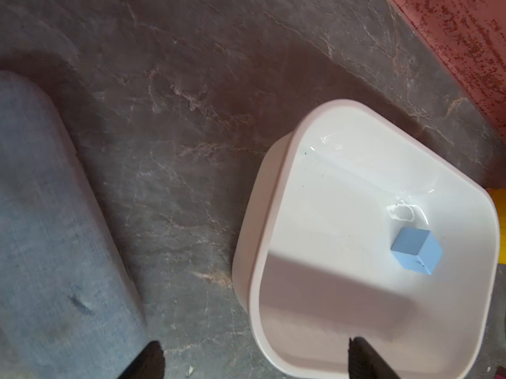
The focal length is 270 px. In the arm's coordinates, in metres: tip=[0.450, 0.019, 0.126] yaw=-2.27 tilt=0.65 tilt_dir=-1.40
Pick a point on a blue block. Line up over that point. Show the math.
Blue block: pixel (416, 249)
Spot straight below the gripper: (190, 276)
Offset right in the picture ≈ 0.210 m
Offset up in the picture ≈ 0.008 m
Picture right, in the arm's axes = (cos(yaw), sin(yaw)) = (cos(-2.27), sin(-2.27)) = (-0.644, -0.765)
Picture up, in the arm's axes = (-sin(yaw), cos(yaw)) = (0.765, -0.644)
Move = offset right · picture right + offset up · picture up = 0.210 · (-0.644, -0.765) + 0.008 · (0.765, -0.644) = (-0.129, -0.166) m
Target = tip + move = (0.450, 0.019) + (-0.129, -0.166) = (0.321, -0.147) m
Distance to move = √((-0.129)² + (-0.166)²) = 0.210 m
Already lined up (within 0.02 m)? 0.210 ≥ 0.02, so no
